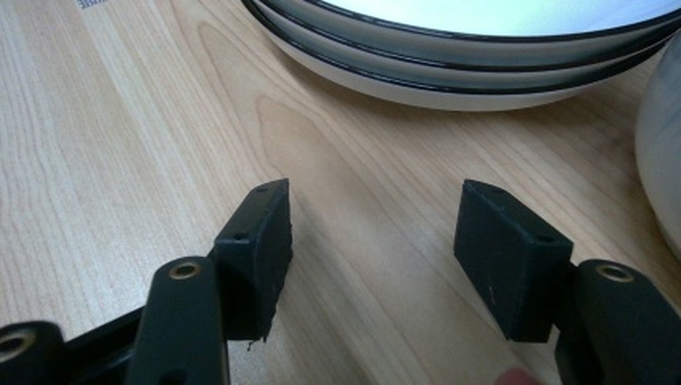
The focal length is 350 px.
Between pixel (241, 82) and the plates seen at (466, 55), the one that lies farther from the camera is pixel (241, 82).
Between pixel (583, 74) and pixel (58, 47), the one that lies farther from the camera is pixel (58, 47).
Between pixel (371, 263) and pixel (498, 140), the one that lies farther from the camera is pixel (498, 140).
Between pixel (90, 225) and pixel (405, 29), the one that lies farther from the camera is pixel (90, 225).
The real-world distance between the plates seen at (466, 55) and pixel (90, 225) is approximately 4.9in.
